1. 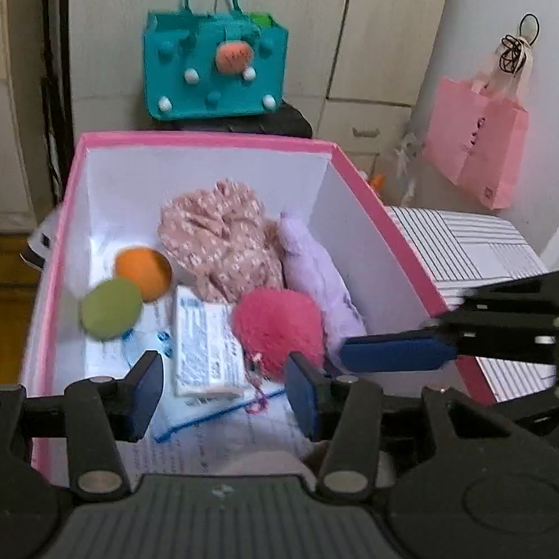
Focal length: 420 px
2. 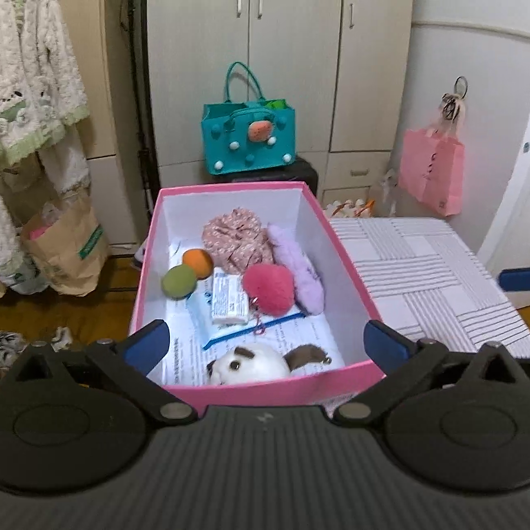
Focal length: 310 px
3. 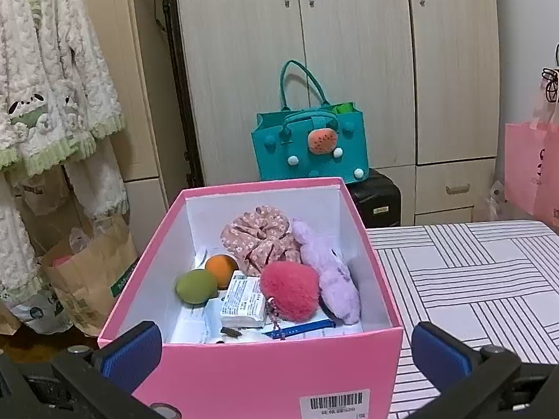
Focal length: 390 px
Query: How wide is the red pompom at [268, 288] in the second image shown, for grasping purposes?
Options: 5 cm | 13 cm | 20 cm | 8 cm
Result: 5 cm
